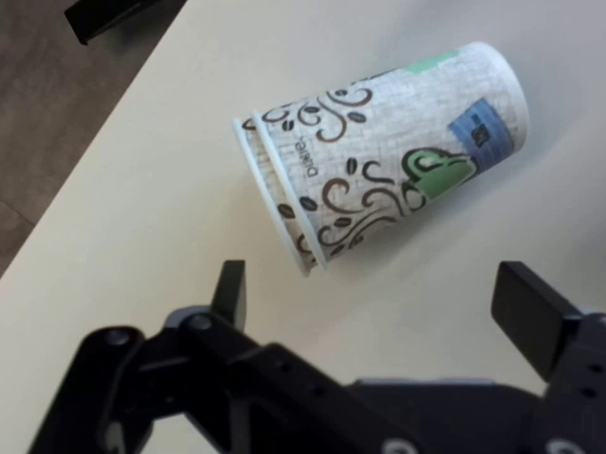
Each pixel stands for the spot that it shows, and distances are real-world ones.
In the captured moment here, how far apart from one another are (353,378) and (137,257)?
168mm

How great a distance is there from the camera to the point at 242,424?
97 millimetres

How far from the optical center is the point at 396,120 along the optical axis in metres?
0.206

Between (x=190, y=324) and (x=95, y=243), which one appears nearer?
(x=190, y=324)

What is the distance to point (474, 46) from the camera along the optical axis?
22.3cm

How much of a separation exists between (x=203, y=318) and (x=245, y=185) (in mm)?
184

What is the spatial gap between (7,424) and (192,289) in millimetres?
188

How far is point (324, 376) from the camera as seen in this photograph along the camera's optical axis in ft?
0.295

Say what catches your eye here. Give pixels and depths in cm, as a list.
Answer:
- white desk (127, 252): 30.6 cm

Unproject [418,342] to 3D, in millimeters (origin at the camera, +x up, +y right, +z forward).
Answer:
(-77, 77, 312)

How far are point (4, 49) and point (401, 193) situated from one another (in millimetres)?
1317

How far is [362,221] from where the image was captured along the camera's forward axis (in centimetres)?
21.5

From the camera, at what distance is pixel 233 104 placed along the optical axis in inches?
11.01

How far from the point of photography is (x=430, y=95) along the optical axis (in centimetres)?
21.0

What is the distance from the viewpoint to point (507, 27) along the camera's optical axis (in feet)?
0.867

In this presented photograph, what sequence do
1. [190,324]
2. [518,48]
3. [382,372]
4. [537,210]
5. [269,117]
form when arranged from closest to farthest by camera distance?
[190,324] → [269,117] → [518,48] → [537,210] → [382,372]

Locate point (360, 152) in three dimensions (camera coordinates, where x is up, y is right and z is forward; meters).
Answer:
(0.032, 0.025, 0.203)

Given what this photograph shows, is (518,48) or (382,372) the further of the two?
(382,372)
